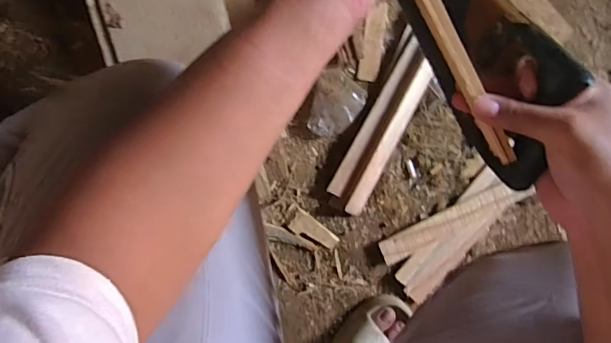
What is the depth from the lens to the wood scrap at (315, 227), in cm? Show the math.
Edge pixels: (292, 216), (336, 244)
True size across the view ≈ 8.2 cm
Apparent size = sqrt((336 - 292)^2 + (244 - 216)^2) = 52 px
Focal length ≈ 450 px
Depth = focal length * true size / apparent size = 450 * 8.2 / 52 = 71.0 cm
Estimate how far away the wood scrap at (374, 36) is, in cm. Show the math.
Edge pixels: (380, 0), (368, 82)
True size across the view ≈ 13.3 cm
Apparent size = sqrt((380 - 368)^2 + (82 - 0)^2) = 83 px
Depth = focal length * true size / apparent size = 450 * 13.3 / 83 = 72.1 cm
